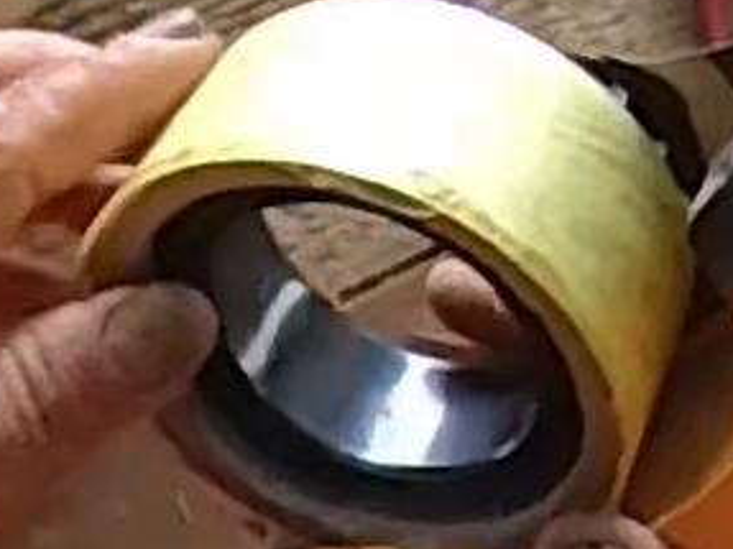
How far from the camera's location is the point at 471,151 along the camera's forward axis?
285 mm

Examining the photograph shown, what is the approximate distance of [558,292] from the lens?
262 millimetres

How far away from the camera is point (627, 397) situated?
0.912 ft

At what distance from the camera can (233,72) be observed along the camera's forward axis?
299 mm
